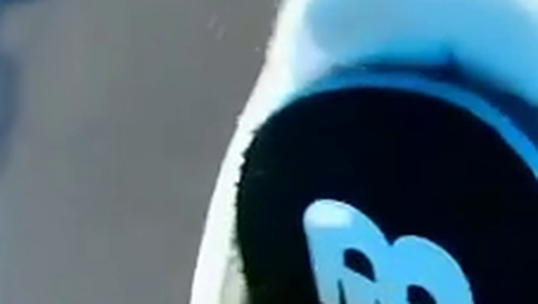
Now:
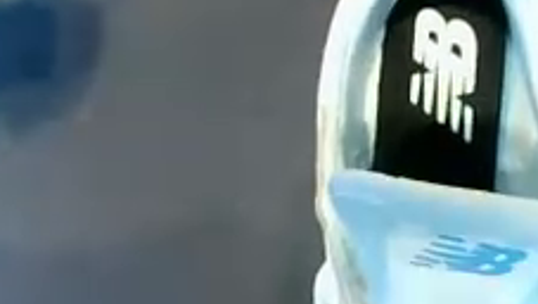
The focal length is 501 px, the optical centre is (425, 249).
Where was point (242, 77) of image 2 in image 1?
[166, 195]
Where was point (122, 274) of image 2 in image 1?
out of view
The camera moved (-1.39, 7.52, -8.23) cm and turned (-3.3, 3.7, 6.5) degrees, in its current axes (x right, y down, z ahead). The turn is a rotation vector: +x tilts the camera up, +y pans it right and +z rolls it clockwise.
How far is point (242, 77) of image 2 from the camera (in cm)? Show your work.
In image 1: (166, 195)
Lens distortion: too large to triangulate
Depth by eye: about 24.8 cm
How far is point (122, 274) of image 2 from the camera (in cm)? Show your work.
In image 1: out of view, so can't triangulate
Depth by eye: about 25.6 cm
